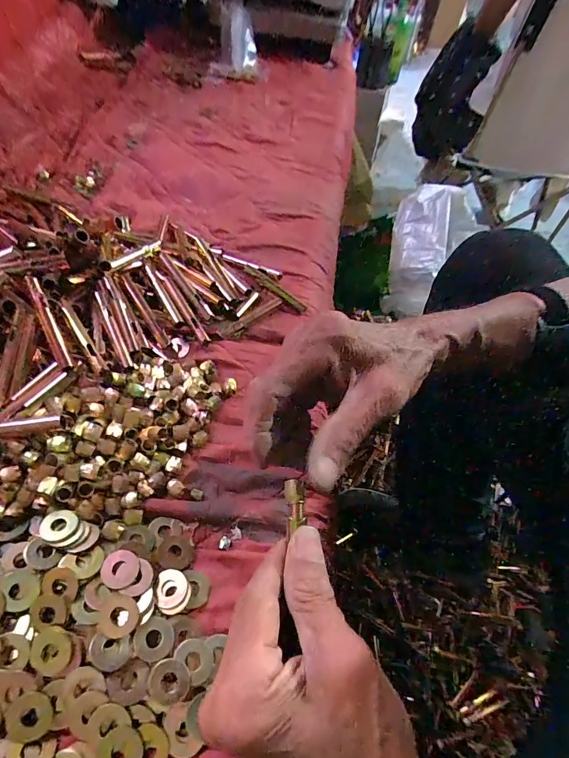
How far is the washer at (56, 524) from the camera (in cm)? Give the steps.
Edge pixels: (39, 526), (79, 526)
Actual size ≈ 2.8 cm
Size in pixels = 79 - 39 = 40 px
Focal length ≈ 390 px
Depth = focal length · actual size / size in pixels = 390 · 2.8 / 40 = 27.3 cm
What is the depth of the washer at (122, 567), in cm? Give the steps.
Edge pixels: (120, 550), (120, 590)
Actual size ≈ 2.7 cm
Size in pixels = 590 - 550 = 40 px
Depth = focal length · actual size / size in pixels = 390 · 2.7 / 40 = 26.3 cm
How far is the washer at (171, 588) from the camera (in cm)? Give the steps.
Edge pixels: (173, 569), (173, 613)
Actual size ≈ 3.0 cm
Size in pixels = 613 - 569 = 44 px
Depth = focal length · actual size / size in pixels = 390 · 3.0 / 44 = 26.6 cm
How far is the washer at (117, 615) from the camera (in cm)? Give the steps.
Edge pixels: (117, 592), (117, 639)
Actual size ≈ 3.0 cm
Size in pixels = 639 - 592 = 47 px
Depth = focal length · actual size / size in pixels = 390 · 3.0 / 47 = 24.9 cm
